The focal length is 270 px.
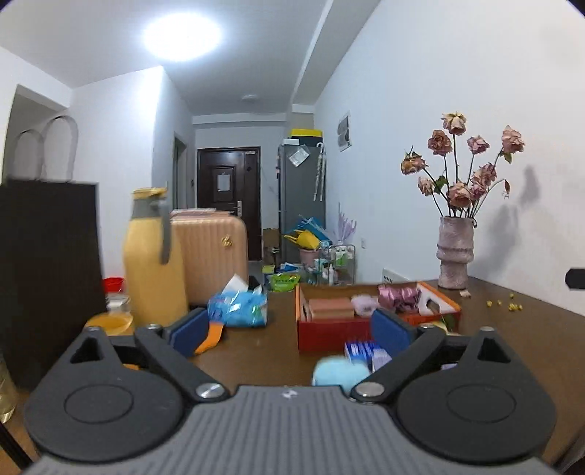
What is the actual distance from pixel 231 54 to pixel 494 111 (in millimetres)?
2695

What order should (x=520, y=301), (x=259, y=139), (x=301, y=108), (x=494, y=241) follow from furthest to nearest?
(x=259, y=139) > (x=301, y=108) > (x=494, y=241) > (x=520, y=301)

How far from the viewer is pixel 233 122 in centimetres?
449.9

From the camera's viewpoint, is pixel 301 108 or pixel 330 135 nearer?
pixel 330 135

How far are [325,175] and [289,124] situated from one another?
4.801 feet

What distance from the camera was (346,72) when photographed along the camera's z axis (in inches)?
87.87

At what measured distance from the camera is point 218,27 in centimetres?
186.5

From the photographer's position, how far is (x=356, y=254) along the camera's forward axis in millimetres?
2338

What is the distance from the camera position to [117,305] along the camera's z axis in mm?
579

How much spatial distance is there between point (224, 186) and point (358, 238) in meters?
3.224

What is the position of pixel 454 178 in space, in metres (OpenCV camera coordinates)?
(0.722, -0.292, 1.035)

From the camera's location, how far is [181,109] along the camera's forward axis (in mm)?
3483

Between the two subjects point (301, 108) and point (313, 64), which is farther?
point (301, 108)

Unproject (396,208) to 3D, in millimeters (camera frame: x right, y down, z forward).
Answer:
(655, -222, 1613)

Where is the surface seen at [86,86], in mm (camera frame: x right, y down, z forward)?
(-2559, -1970, 2242)

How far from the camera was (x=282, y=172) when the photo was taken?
10.511ft

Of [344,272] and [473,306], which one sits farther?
[344,272]

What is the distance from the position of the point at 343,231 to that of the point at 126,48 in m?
2.974

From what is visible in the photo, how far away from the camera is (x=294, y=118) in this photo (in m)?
3.761

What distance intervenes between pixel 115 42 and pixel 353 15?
2.210 meters

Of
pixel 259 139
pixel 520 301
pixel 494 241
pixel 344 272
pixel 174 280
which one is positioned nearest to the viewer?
pixel 174 280

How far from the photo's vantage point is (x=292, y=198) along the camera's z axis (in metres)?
3.254

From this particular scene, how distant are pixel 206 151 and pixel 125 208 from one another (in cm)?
250.7
